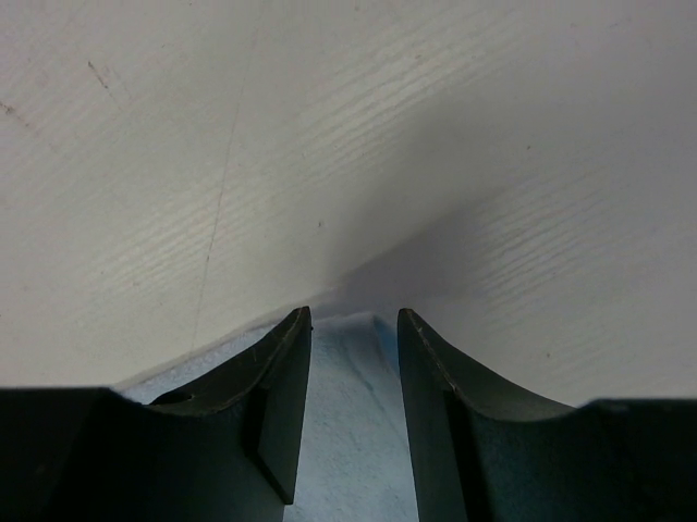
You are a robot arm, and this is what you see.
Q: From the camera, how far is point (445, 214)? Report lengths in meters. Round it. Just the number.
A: 0.15
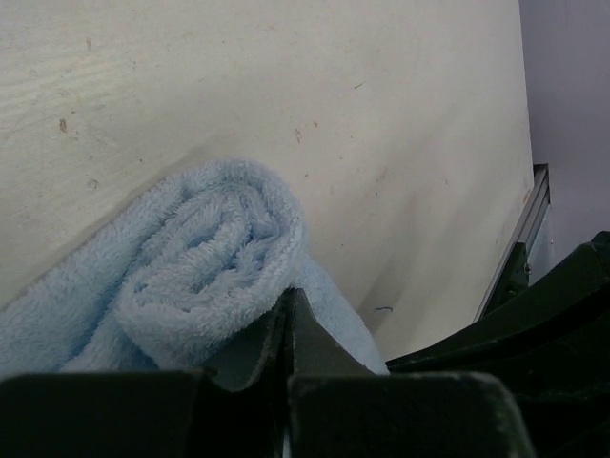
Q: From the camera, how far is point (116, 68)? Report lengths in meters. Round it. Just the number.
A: 0.12
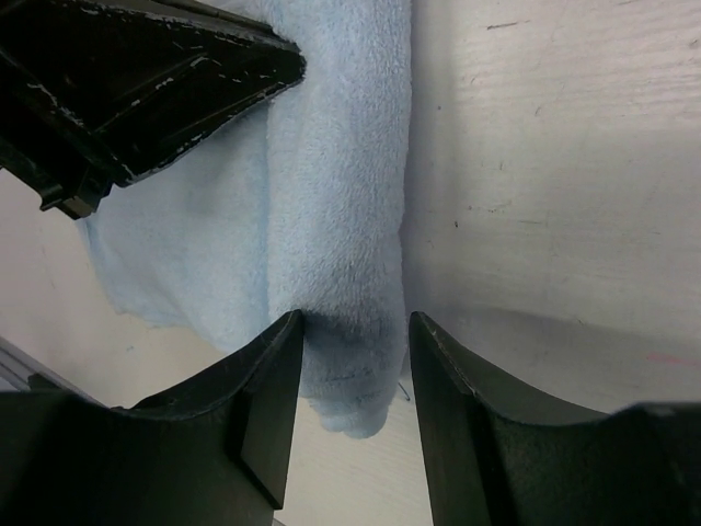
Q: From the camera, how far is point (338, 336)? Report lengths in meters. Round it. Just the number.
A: 0.15
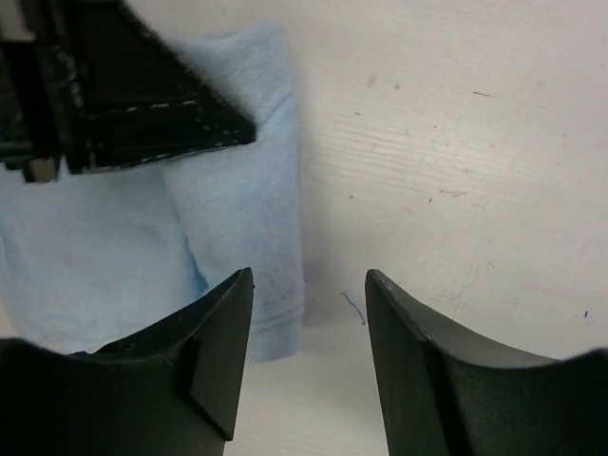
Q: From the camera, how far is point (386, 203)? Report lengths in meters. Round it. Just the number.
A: 0.22
